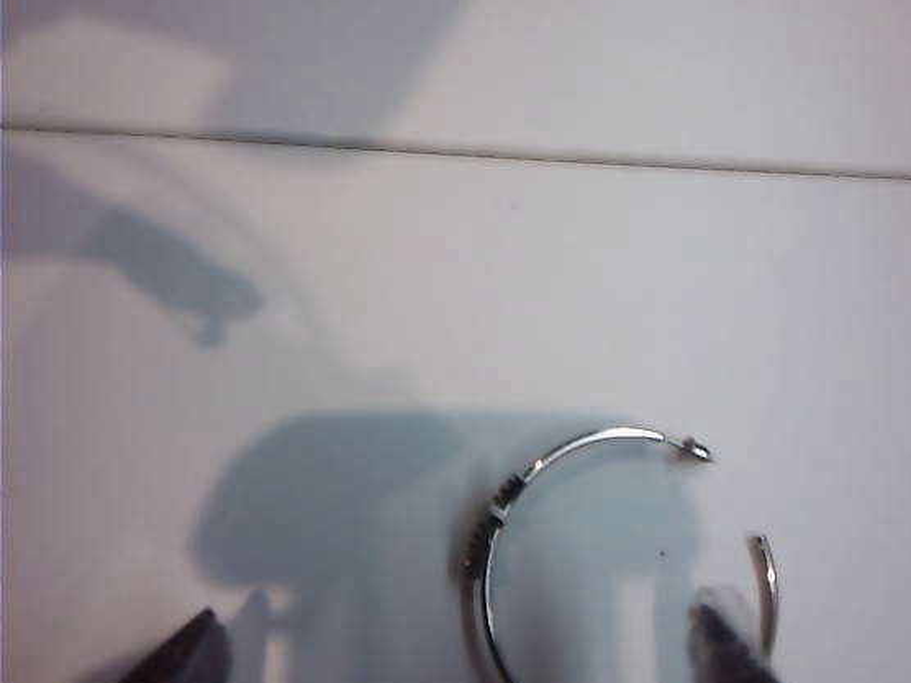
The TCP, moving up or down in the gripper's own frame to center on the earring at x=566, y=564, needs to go 2.1 centimeters down.
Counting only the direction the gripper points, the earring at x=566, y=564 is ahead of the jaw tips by 2.7 centimeters.
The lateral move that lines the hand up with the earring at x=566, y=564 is 1.4 centimeters right.
